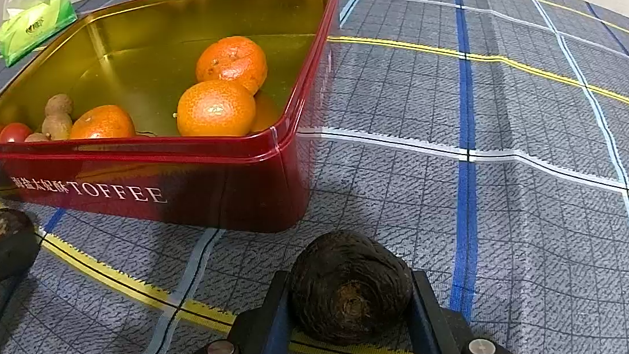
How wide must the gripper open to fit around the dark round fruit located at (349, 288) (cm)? 3.6 centimetres.
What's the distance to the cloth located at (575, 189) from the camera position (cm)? 15.9 centimetres.
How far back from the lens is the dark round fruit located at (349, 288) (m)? 0.102 metres.
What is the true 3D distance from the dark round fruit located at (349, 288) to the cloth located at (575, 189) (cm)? 13.6 centimetres.
